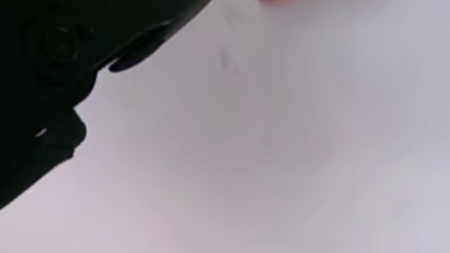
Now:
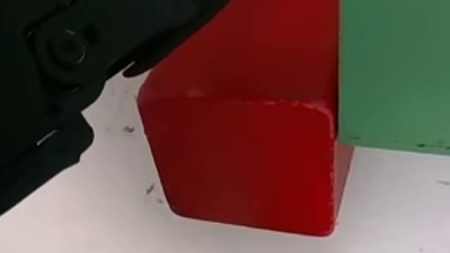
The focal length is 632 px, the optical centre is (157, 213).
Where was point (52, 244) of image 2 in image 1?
[145, 167]
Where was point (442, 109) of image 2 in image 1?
out of view
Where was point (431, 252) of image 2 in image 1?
out of view
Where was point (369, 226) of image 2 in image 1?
out of view
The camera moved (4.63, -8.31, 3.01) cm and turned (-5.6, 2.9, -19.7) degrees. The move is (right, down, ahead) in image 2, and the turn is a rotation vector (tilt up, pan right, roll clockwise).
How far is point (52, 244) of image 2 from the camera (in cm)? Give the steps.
In image 1: (145, 167)
Lens distortion: small
With the camera's turn undone = (145, 167) rotated by (5.6, -2.9, 19.7) degrees = (140, 98)
Parallax in y = 98 - 244 = -146 px
Pixels from centre = 98 - 213 = -115 px
Depth = (focal length · move down - pixels from centre · move ahead) / parallax = (632 · (-8.31) - (-115) · 3.01) / (-146) = (-5251.92 - (-346.15)) / (-146) = -4905.77 / (-146) = 33.6 cm
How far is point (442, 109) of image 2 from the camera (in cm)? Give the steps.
In image 1: out of view, so can't triangulate
Depth ≈ 12.6 cm
